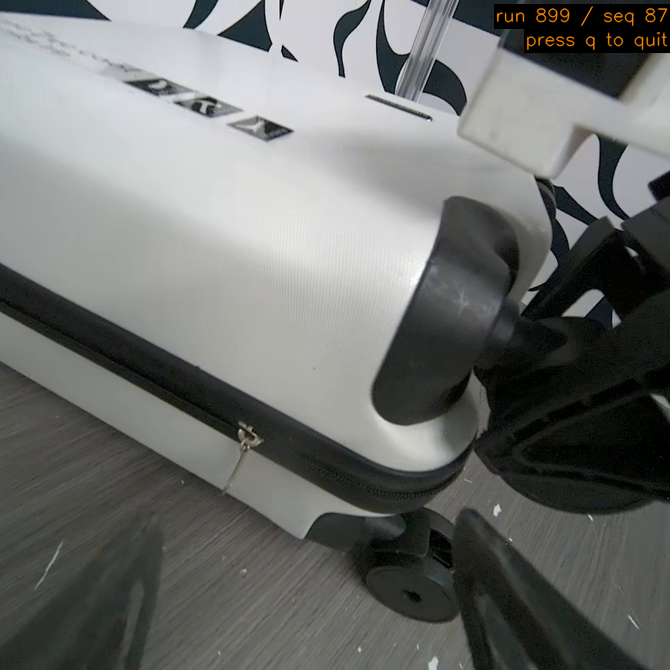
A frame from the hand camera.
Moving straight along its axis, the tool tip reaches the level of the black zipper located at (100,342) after 10.4 centimetres.
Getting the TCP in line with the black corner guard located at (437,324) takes 4.7 centimetres to the right and 3.2 centimetres up.
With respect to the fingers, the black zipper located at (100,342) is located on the left.
